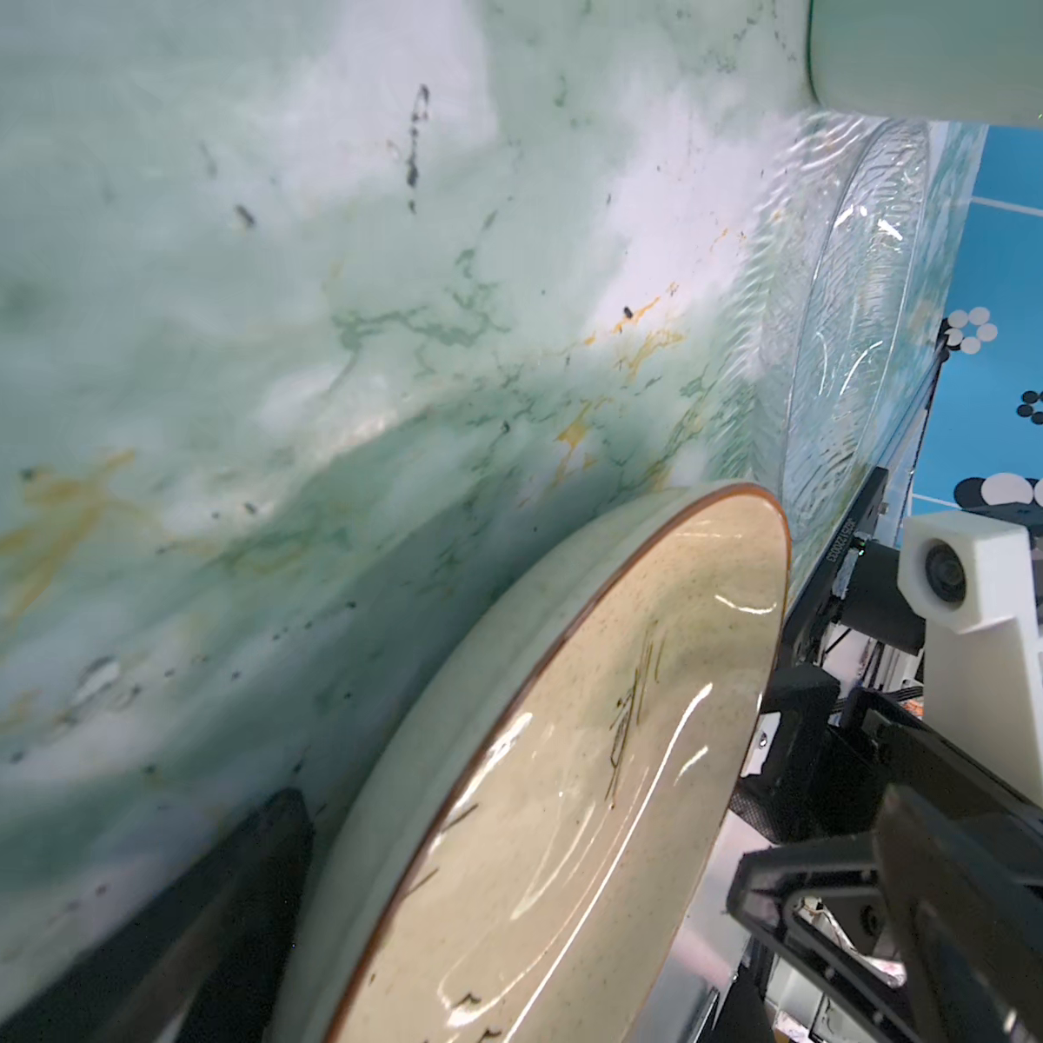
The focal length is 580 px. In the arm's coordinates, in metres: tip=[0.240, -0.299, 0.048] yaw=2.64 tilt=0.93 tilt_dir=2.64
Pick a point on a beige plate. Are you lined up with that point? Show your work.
Beige plate: at (514, 866)
Going straight down, the gripper lands at: (425, 705)
Gap right in the image ~ 0.012 m
Gap up in the image ~ -0.057 m
Image right, in the arm's axes = (cos(yaw), sin(yaw)) = (cos(2.64), sin(2.64)) = (-0.877, 0.481)
Image up, in the arm's axes = (-sin(yaw), cos(yaw)) = (-0.481, -0.877)
Move = gap right * image right + gap up * image up = 0.012 * (-0.877, 0.481) + (-0.057) * (-0.481, -0.877) = (0.017, 0.056) m
New position = tip + move = (0.240, -0.299) + (0.017, 0.056) = (0.257, -0.243) m
Length of the move = sqrt(0.017**2 + 0.056**2) = 0.059 m
Lined up (within 0.02 m)? 0.059 >= 0.02, so no
